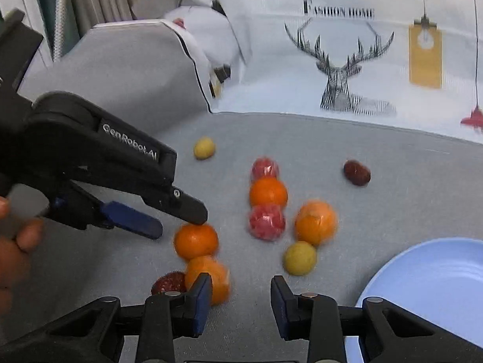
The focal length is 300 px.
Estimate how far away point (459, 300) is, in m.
0.182
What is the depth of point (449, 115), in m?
0.366
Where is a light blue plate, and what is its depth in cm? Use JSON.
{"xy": [475, 290], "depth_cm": 18.1}
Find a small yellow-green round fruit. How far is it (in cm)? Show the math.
Position in the image: (300, 256)
Edges: (288, 273), (311, 245)
Size in pixels = √((311 - 288)² + (273 - 245)²) = 36 px
Physical size ≈ 2.9 cm
Distance from the camera = focal length · physical size / size in pixels = 300 · 2.9 / 36 = 24.2 cm
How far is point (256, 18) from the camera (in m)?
0.441
